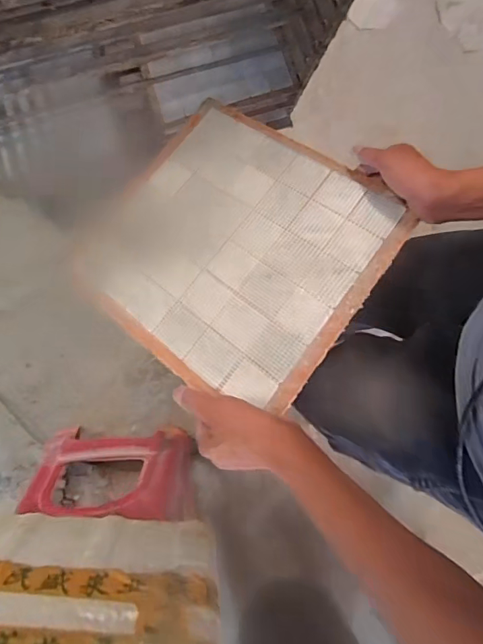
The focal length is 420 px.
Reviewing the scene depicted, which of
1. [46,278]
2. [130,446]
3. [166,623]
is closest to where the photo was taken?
[166,623]

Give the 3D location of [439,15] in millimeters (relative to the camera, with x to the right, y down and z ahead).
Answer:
(553, -873, 1079)

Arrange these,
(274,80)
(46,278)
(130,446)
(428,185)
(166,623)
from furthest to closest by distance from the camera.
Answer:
(46,278), (130,446), (274,80), (166,623), (428,185)

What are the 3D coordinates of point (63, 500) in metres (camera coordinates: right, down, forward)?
(-0.431, 0.390, 1.063)

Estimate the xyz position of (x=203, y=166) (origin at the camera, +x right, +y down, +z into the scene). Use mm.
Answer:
(-53, -212, 521)

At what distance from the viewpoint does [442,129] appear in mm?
1168

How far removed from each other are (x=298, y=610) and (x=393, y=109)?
121.8 centimetres

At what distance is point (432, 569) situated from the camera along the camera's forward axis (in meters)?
0.336

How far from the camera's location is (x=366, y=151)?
468 mm

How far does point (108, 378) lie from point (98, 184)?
49.3cm

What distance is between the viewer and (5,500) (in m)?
1.017

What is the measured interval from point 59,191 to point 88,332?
15.13 inches

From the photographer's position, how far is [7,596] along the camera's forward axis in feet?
1.612

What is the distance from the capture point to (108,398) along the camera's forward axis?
1.088 m

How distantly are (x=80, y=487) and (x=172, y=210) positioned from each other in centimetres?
82.0

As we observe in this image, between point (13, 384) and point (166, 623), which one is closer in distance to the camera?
point (166, 623)

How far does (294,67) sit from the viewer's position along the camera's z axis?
76.7 centimetres

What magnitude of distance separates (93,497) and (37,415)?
0.762 ft

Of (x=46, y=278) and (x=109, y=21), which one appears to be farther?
(x=46, y=278)

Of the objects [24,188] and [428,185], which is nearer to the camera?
[428,185]

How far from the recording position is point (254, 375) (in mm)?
472

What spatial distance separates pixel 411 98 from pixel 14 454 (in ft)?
4.617

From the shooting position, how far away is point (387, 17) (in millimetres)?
1072
